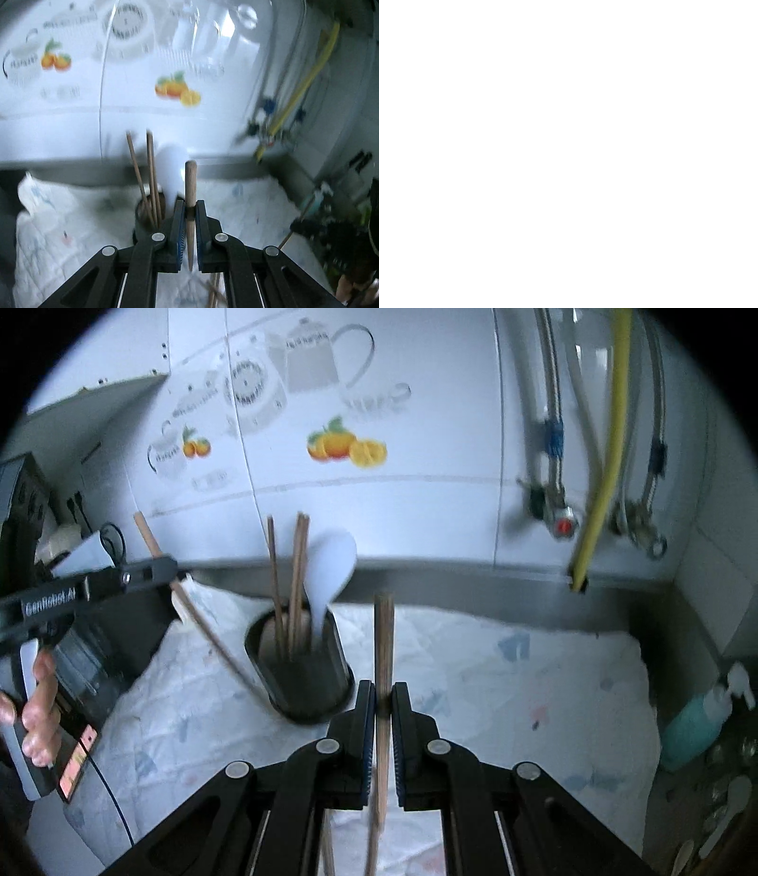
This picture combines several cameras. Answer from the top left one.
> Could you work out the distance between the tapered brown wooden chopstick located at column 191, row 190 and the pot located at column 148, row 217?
Roughly 18.6 cm
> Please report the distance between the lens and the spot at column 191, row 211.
Roughly 11.9 cm
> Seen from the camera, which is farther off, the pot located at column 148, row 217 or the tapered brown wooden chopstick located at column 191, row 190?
The pot
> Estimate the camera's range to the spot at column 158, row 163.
Roughly 30.0 cm
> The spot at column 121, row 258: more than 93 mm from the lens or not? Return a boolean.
False
